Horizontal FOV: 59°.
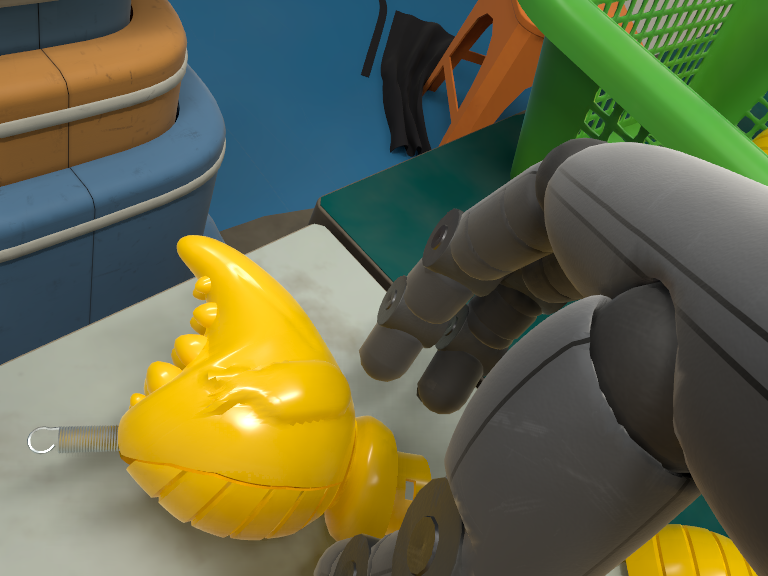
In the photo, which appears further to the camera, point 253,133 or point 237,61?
point 237,61

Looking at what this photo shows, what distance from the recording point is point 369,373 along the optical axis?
194 mm

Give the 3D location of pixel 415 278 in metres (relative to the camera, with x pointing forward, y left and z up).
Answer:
(0.180, -0.008, 0.003)

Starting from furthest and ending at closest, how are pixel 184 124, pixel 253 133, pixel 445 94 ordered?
1. pixel 445 94
2. pixel 253 133
3. pixel 184 124

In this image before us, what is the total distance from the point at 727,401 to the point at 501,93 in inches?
51.73

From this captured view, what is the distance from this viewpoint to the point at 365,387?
23.0cm

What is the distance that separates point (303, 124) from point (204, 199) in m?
0.808

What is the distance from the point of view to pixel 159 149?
57.7 centimetres

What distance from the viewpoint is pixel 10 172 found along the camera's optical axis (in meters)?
0.498

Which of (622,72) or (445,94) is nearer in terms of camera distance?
(622,72)

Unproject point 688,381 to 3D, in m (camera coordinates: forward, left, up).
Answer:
(0.074, -0.033, -0.010)

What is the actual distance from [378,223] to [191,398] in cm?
14.0

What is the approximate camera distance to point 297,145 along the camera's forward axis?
1370 millimetres

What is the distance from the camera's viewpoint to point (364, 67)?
1.621 meters

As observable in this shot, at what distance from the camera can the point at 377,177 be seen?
11.75 inches

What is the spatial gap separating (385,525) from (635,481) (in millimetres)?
100

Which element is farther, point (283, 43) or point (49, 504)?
point (283, 43)

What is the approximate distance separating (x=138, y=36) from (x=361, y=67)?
3.767ft

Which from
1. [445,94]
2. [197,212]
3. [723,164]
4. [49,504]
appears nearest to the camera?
[49,504]

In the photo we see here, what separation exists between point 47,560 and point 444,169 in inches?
8.82

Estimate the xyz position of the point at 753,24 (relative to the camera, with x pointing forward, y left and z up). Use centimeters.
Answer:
(42.2, -22.9, 16.3)

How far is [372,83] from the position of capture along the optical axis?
1595mm

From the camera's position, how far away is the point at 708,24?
0.392 m
